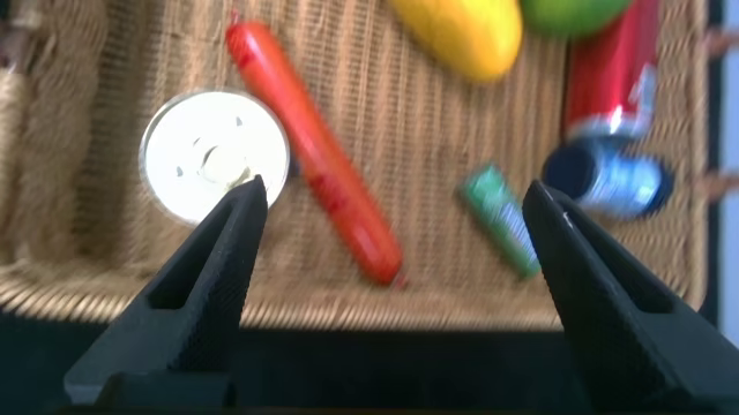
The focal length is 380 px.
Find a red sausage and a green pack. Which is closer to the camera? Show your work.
Red sausage: at (318, 167), depth ≈ 20.9 cm
Green pack: at (501, 219), depth ≈ 25.1 cm
Depths: 20.9 < 25.1
Closer to the camera: red sausage
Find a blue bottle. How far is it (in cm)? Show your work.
Pixel: (611, 179)
Edges: (598, 210), (617, 150)
Size in the image = √((617 − 598)² + (210 − 150)²) = 63 px
Physical size ≈ 4.5 cm
Distance from the camera = focal length × physical size ÷ size in the image = 380 × 4.5 ÷ 63 = 27.1 cm
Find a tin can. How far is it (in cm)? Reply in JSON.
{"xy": [214, 156], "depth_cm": 17.7}
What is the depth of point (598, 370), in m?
0.09
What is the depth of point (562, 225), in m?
0.10
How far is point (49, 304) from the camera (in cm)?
13.2
